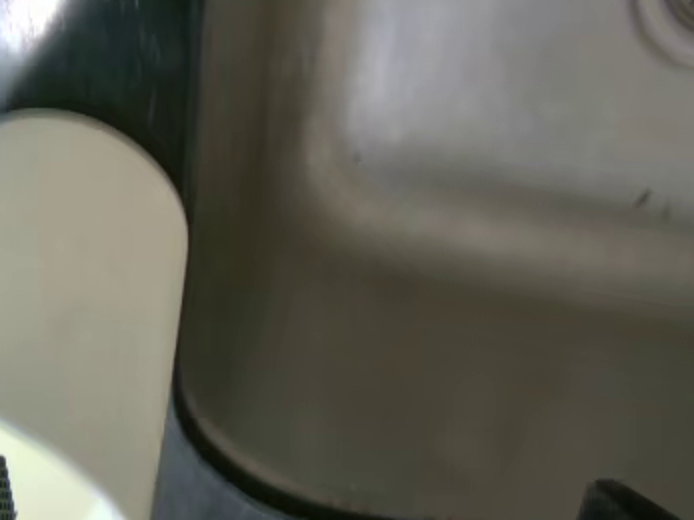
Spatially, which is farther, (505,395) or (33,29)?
(505,395)

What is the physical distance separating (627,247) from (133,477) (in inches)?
13.71

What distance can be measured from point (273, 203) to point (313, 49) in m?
0.08

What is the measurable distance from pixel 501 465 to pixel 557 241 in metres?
0.14

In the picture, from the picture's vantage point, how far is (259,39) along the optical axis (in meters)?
0.29

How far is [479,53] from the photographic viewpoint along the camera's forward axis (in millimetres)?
322

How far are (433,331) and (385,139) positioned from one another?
0.10 m

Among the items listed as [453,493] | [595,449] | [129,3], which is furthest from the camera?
[595,449]

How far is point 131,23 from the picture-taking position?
133mm

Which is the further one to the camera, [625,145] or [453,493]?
[625,145]

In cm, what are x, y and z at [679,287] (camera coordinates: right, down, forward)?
(19.1, 1.6, 39.5)

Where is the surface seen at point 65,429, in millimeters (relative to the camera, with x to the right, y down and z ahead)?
(-38, 23, 84)

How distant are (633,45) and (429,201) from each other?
0.398 feet

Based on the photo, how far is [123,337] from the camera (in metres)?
0.11

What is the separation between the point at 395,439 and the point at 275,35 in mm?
189

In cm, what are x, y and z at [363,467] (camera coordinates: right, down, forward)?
(0.6, 8.7, 27.4)

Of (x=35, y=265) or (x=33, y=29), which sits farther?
(x=33, y=29)

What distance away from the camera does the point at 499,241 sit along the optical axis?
14.77 inches

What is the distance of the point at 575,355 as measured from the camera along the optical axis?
0.37m

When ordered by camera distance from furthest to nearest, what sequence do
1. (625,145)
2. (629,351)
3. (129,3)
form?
(629,351) > (625,145) > (129,3)

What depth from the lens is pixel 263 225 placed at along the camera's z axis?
1.083 feet

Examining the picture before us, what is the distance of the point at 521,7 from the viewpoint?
310 mm

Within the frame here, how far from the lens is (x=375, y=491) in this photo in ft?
0.88
